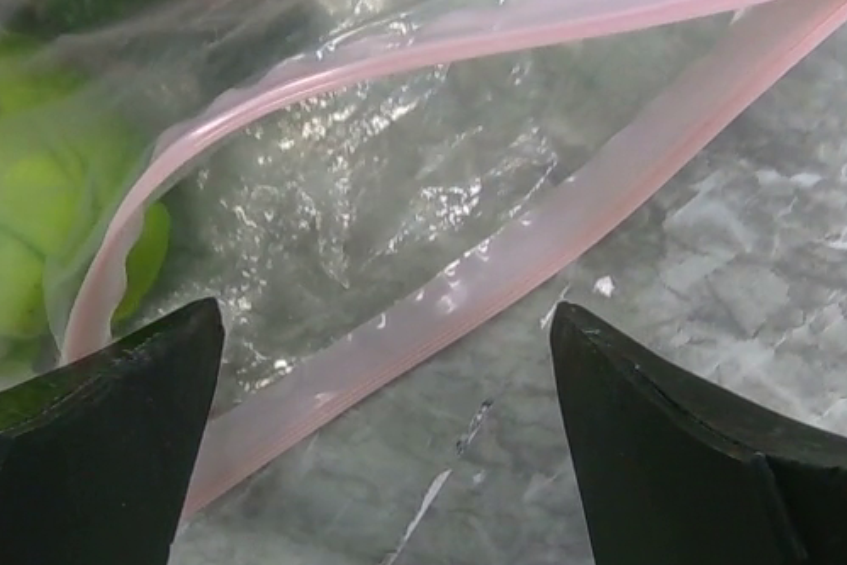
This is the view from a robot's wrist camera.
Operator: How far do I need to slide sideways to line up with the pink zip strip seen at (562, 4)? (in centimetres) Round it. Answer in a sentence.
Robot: The horizontal offset in the image from the tool tip to the pink zip strip seen at (562, 4) is 5 centimetres to the right.
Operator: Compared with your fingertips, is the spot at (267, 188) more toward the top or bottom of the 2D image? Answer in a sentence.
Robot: The spot at (267, 188) is closer to the top edge than the fingertips.
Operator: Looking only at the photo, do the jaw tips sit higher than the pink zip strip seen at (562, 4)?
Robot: No.
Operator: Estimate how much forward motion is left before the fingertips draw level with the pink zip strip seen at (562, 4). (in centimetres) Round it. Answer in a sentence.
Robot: In the pointing direction, the distance still to close between the jaws and the pink zip strip seen at (562, 4) is 8 centimetres.
